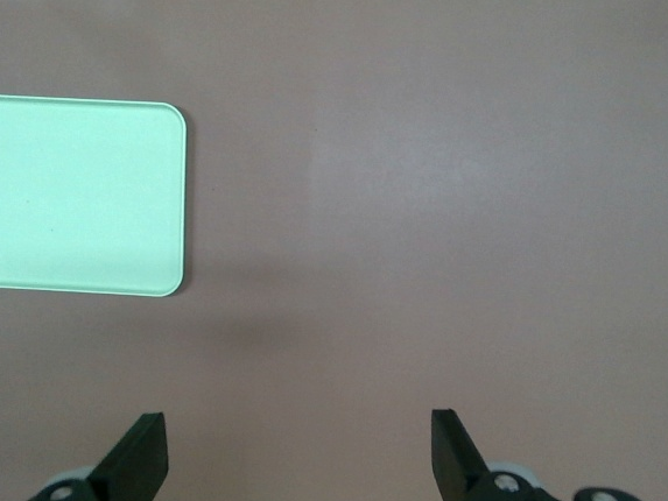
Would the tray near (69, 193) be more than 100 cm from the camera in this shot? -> No.
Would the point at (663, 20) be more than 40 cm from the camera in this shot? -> Yes.
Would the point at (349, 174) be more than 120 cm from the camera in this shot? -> No.
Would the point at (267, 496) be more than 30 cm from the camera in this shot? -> Yes.
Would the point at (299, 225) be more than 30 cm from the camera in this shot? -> Yes.
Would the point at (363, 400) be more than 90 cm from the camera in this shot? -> No.
